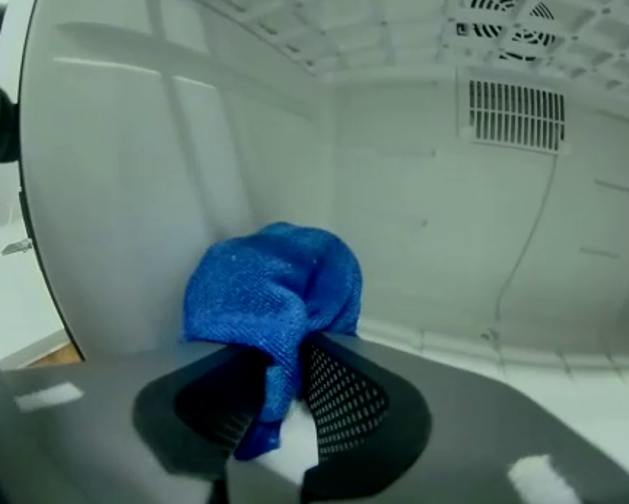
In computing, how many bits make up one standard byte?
Eight bits
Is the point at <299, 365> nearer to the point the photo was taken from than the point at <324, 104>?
yes
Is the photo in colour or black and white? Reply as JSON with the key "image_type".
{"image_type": "colour"}
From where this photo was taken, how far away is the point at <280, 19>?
7.9 cm
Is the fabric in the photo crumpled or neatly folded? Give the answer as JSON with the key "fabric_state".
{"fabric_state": "crumpled"}
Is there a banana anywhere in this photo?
No, there isn't one.
